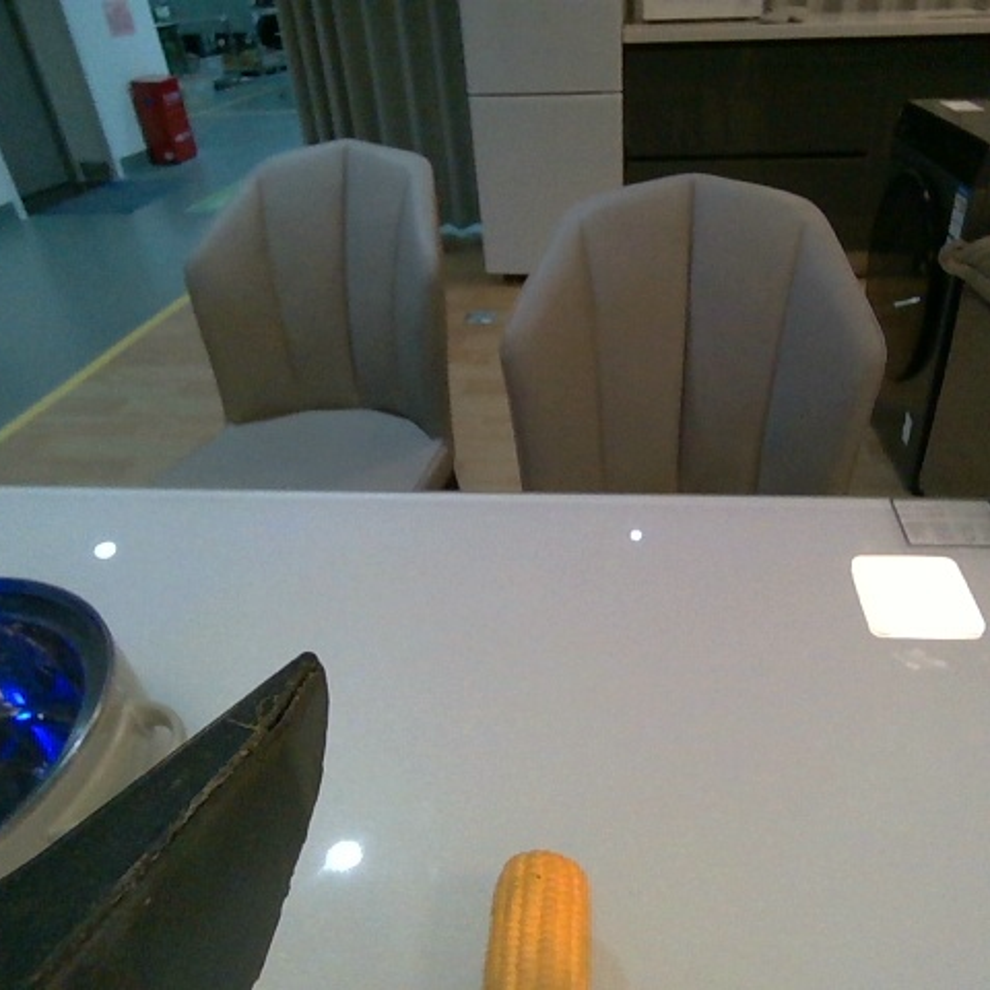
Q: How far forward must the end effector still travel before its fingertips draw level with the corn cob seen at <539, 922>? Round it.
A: 0.15 metres
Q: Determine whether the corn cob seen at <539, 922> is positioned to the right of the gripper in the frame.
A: No
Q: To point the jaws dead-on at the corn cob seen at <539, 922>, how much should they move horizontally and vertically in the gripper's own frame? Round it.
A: Left: 0.03 metres; down: 0.28 metres
